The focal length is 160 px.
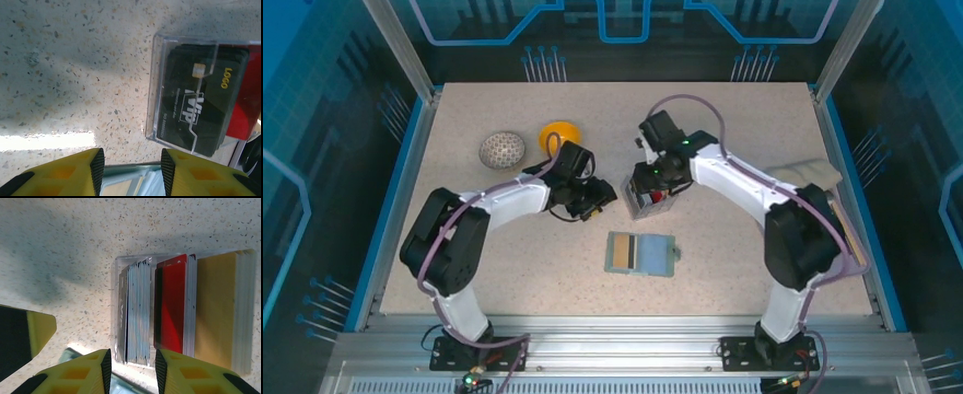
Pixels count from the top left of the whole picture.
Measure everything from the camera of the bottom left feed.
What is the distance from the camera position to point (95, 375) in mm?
63

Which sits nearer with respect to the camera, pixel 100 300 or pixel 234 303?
pixel 234 303

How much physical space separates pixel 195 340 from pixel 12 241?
0.27 metres

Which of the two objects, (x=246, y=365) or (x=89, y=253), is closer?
(x=246, y=365)

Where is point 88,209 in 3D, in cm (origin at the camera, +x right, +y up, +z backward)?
(-5.4, 11.2, -20.1)

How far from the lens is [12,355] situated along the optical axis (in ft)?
0.34

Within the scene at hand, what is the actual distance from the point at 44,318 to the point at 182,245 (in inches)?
6.34

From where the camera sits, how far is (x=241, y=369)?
10.8cm

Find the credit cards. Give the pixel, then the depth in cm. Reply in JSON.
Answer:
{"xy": [174, 305], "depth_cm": 13.7}

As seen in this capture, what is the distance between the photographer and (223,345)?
0.365 ft

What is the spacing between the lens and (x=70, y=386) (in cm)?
5.9

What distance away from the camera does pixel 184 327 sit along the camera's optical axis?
12.7 centimetres

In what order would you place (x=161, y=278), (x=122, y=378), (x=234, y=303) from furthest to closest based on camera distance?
(x=122, y=378) → (x=161, y=278) → (x=234, y=303)

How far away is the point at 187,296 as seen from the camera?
0.12m

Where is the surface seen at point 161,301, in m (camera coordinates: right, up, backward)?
(0.030, -0.004, -0.157)

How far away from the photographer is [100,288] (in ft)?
0.67

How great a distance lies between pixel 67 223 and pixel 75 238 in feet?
0.08

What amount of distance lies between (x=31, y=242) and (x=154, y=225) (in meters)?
0.17
